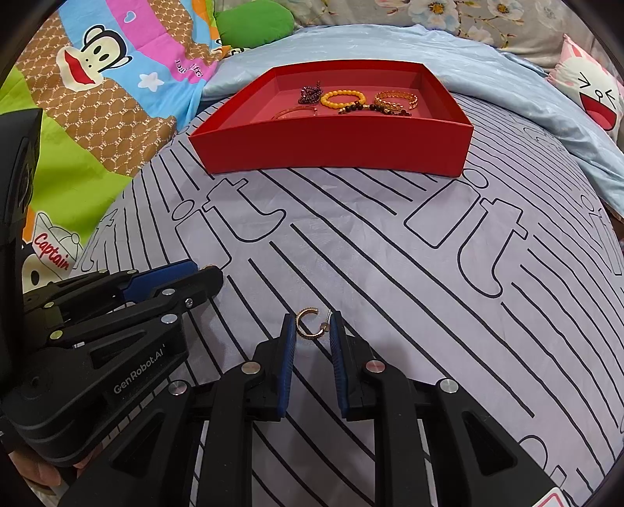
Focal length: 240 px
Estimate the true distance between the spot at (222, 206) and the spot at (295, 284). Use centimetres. 10.2
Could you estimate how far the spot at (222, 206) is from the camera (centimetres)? 19.0
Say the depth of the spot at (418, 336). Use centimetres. 11.4
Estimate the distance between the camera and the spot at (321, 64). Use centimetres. 27.8
